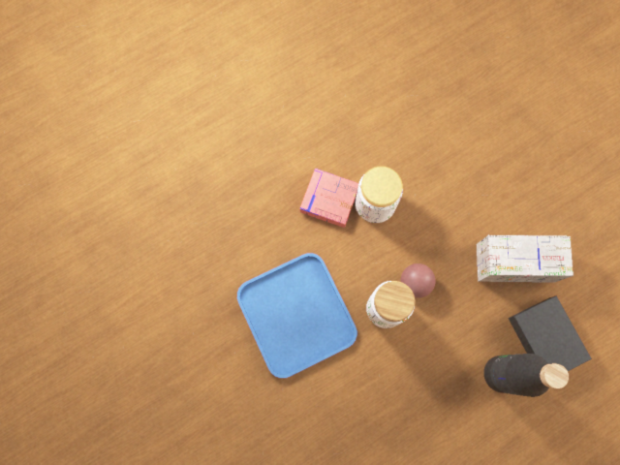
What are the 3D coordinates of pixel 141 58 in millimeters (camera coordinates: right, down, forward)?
(-308, -319, 1103)

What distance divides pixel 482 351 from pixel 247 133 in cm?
55.2

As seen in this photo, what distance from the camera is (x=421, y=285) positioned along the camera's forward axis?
0.95 metres

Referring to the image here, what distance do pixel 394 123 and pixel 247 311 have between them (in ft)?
1.38

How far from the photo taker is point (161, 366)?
981 mm

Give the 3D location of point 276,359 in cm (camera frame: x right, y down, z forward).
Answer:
(-5.5, 20.8, 97.8)

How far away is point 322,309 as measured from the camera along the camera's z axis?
99.5 cm

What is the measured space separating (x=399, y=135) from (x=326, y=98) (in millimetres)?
148

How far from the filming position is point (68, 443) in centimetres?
95.8

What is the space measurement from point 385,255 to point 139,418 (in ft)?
1.57

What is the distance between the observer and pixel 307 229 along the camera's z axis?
40.49 inches

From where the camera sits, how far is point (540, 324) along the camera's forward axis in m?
0.95

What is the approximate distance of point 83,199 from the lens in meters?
1.05

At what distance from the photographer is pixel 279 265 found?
100.2 centimetres

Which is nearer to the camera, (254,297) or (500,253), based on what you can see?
(500,253)

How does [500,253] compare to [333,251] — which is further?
[333,251]

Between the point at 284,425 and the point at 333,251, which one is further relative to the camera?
the point at 333,251

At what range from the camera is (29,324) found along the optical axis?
1.00m

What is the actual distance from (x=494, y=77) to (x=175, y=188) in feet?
2.00

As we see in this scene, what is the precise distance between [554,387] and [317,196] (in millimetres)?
476

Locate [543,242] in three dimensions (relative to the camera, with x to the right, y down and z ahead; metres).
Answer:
(0.372, 0.016, 0.940)
